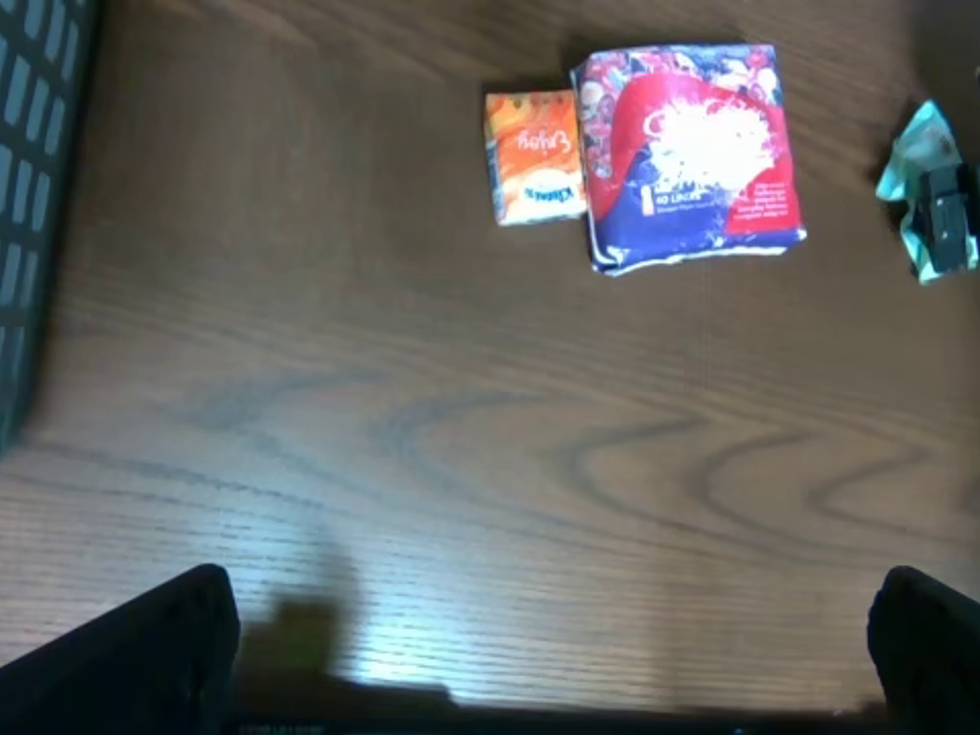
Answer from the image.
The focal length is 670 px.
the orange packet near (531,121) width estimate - 5cm.
